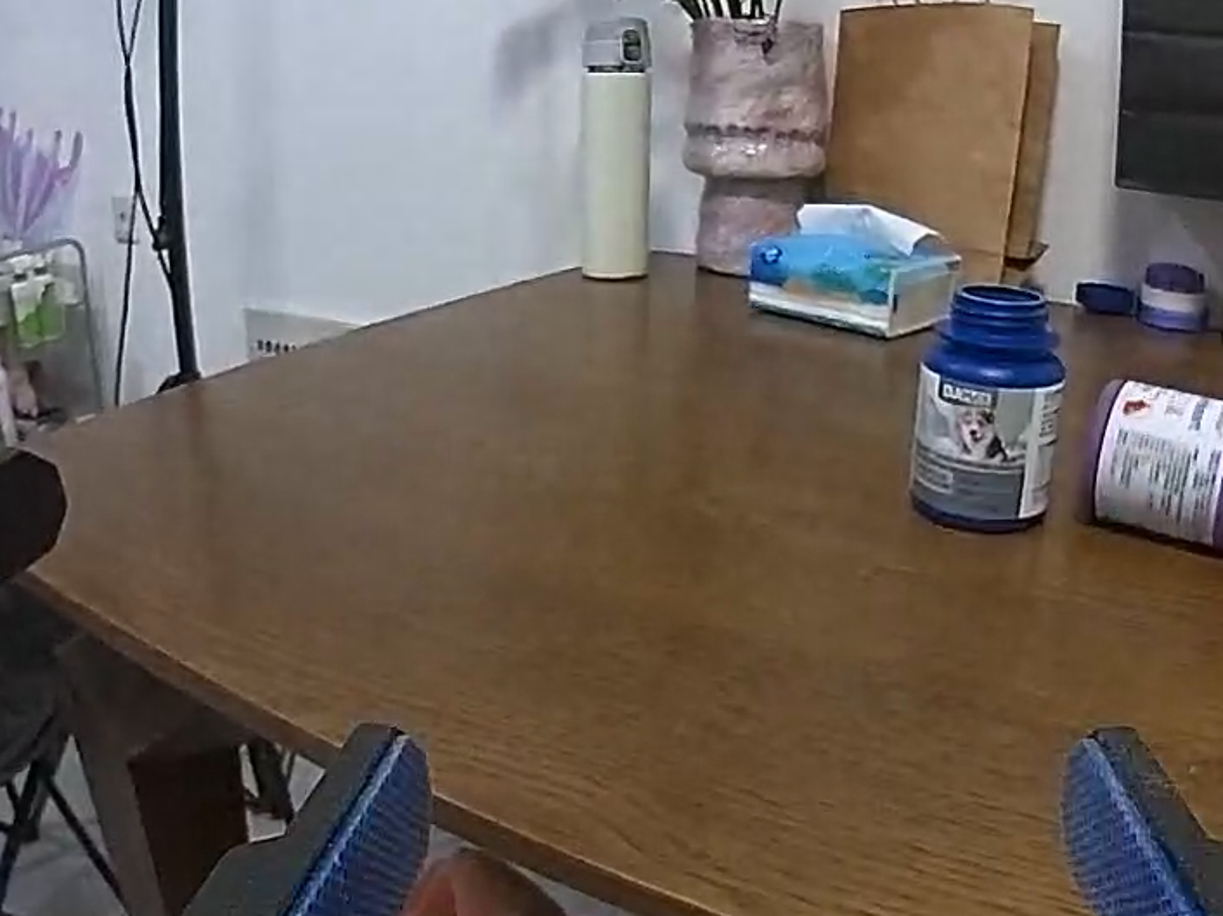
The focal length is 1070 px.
Q: check: width of the blue bottle located at (988, 390) < 36 mm? True or false?
A: false
Q: How long is the blue bottle located at (988, 390) from one end to the other?
A: 105 mm
Q: Any idea how far the blue bottle located at (988, 390) is from the purple jar located at (1190, 468)?
A: 97 mm
